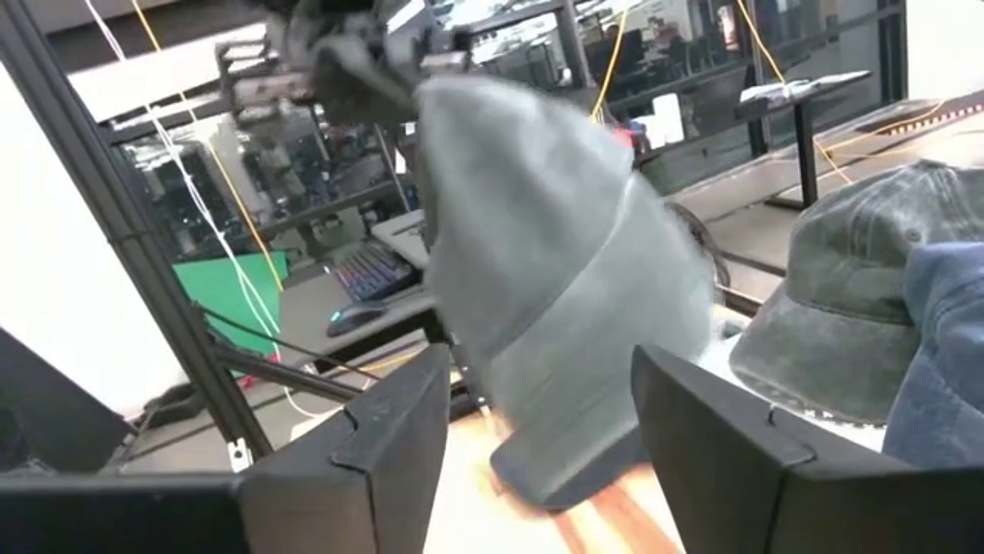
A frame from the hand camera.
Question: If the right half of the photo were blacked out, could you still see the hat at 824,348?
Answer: no

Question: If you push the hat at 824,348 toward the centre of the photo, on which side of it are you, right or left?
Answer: right

